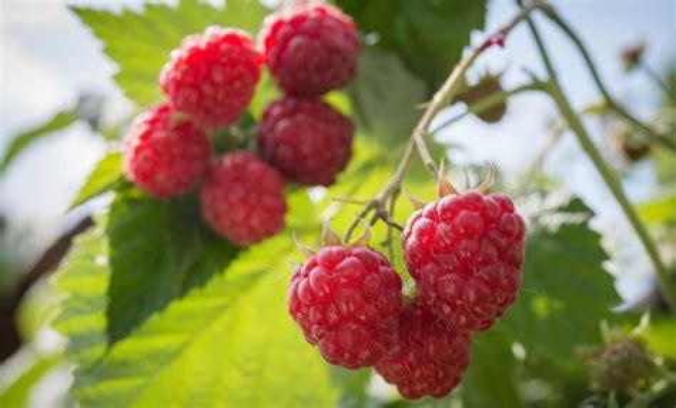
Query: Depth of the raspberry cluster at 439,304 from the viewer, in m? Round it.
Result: 0.24
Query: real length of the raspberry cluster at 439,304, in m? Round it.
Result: 0.04
